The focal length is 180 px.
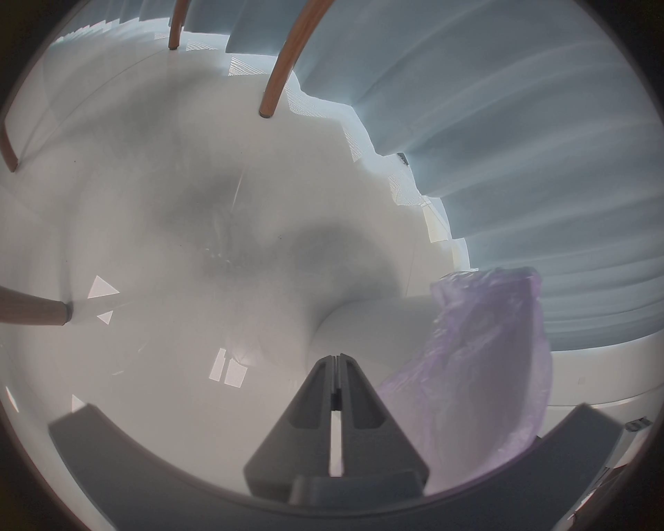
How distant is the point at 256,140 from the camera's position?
0.782 feet

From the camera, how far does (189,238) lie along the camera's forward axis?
0.18 meters

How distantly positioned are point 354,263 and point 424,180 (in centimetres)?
30.0

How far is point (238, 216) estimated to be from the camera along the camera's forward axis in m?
0.21

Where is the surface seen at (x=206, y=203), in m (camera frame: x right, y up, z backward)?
(-0.161, 0.082, -0.194)

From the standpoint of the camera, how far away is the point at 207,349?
0.17 meters

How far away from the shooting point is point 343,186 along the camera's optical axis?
32.3 cm

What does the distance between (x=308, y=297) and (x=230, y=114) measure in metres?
0.33

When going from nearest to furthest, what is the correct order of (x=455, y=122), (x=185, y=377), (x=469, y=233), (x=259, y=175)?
(x=185, y=377)
(x=259, y=175)
(x=455, y=122)
(x=469, y=233)

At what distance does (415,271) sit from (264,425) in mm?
428

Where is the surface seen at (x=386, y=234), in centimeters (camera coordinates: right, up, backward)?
(11.7, 6.9, -37.1)

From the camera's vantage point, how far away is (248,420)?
0.578 ft

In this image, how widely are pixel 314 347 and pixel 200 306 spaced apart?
158mm

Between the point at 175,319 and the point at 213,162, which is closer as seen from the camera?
the point at 175,319

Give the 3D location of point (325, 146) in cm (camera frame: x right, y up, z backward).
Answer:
(-1.3, 24.0, -31.5)

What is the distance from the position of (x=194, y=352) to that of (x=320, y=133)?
0.42m

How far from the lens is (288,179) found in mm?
262

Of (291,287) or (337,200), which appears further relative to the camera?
(337,200)

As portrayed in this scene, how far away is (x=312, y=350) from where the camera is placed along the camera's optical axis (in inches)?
9.44

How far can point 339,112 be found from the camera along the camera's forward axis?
13.87 inches

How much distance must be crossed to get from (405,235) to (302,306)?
12.05 inches

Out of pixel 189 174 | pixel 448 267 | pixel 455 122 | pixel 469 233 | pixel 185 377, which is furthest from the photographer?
pixel 448 267

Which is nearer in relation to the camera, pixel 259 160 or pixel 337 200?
pixel 259 160
